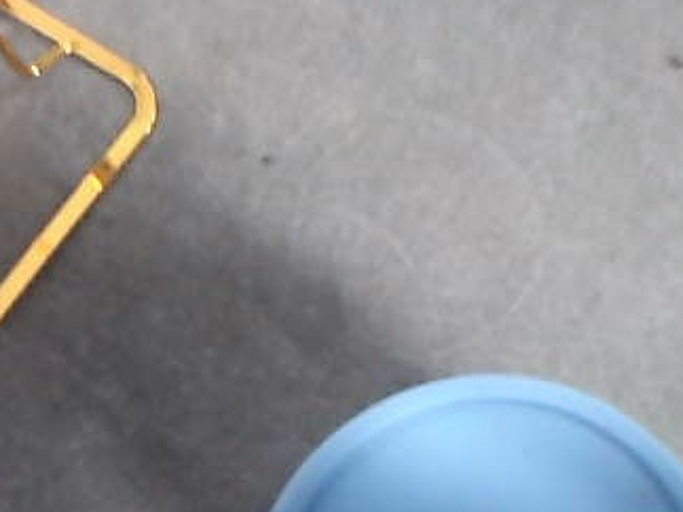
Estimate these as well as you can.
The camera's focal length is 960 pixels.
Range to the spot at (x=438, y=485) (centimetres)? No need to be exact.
11 cm.

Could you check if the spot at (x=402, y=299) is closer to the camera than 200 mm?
No.

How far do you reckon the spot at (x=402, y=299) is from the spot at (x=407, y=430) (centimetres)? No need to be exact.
17 cm.

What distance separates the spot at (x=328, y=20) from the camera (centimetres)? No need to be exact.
31 cm.

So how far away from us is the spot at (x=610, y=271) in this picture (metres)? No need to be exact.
0.28 m.

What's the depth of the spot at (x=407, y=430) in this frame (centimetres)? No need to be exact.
11 cm.

